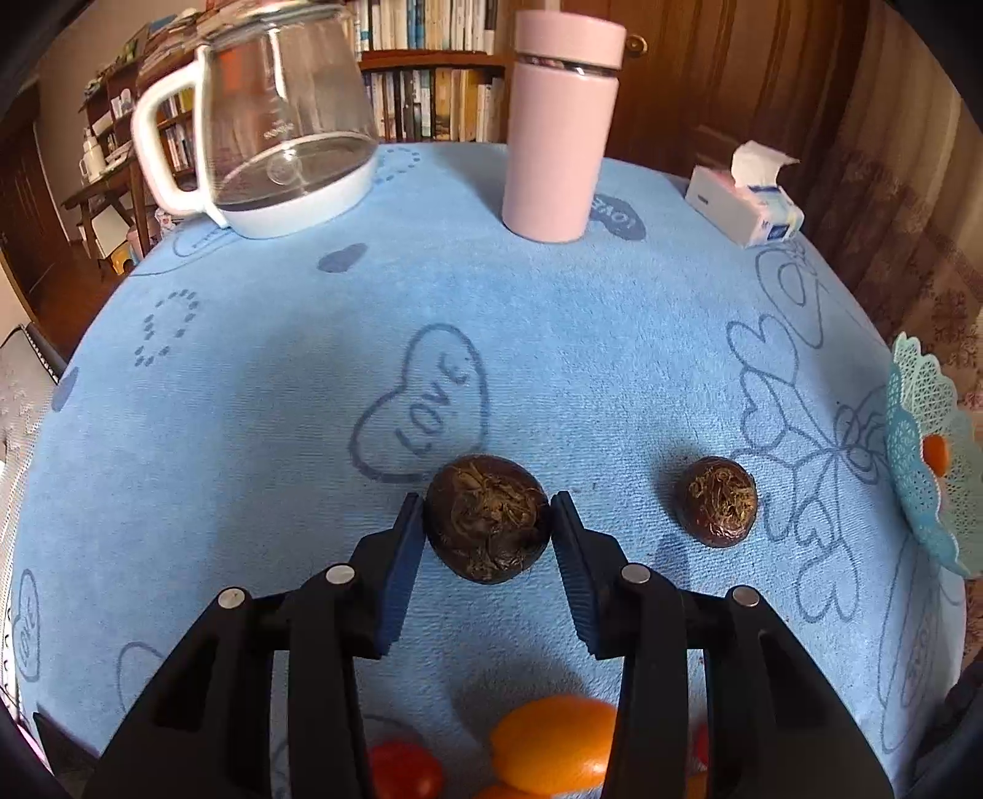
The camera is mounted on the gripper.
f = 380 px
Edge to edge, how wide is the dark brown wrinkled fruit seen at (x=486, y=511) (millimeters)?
41 millimeters
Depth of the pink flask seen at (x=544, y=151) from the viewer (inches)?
7.5 inches
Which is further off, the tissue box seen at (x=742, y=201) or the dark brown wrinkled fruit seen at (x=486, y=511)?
The tissue box
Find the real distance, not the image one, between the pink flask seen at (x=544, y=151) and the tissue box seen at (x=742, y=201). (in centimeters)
21.8 centimeters
